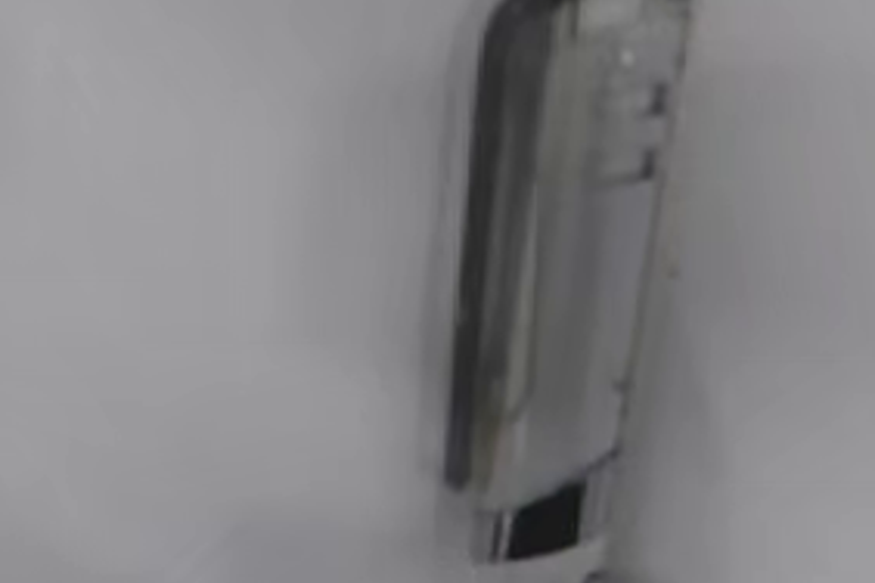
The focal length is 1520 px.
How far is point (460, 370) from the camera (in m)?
0.13
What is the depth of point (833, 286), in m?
0.13
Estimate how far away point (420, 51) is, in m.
0.12
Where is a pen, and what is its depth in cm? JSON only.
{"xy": [587, 35], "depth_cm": 11.5}
